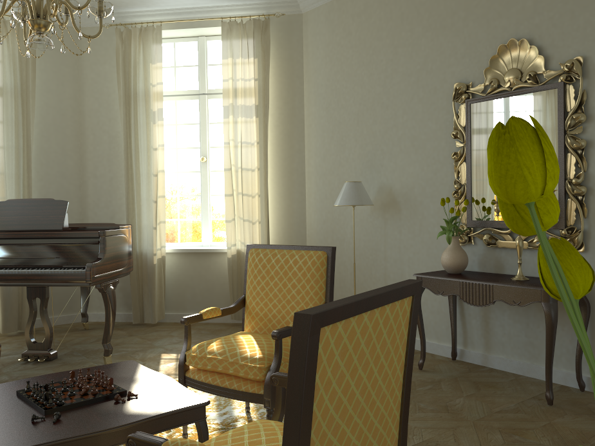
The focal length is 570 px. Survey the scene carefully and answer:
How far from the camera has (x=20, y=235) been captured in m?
4.79

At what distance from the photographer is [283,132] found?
6.46 metres

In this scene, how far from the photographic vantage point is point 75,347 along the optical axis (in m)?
5.50

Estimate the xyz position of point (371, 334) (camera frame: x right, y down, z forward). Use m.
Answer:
(0.20, 0.30, 1.57)

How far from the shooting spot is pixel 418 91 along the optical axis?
5.13m

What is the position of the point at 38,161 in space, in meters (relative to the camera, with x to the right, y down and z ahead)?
(-2.95, -0.70, 6.47)

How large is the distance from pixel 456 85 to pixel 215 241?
3.46 meters

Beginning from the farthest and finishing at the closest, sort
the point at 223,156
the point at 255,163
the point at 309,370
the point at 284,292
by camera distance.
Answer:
the point at 223,156 > the point at 255,163 > the point at 284,292 > the point at 309,370

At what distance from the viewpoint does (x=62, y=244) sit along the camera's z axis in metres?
4.75

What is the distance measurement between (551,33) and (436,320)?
2498 millimetres

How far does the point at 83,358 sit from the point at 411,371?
406cm

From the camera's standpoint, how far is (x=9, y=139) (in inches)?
242

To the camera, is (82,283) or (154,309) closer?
(82,283)

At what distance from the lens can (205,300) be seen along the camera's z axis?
6624 millimetres

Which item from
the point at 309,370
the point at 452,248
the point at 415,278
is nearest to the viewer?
the point at 309,370

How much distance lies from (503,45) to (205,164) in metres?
3.70

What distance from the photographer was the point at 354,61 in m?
5.77

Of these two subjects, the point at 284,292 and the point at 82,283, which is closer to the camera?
the point at 284,292

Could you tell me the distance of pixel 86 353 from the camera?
17.3 ft

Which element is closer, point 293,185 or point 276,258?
point 276,258

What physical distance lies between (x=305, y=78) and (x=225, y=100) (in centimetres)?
93

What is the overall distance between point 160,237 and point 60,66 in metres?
2.33

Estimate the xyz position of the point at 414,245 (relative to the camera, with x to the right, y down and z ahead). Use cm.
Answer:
(107, 21, 523)
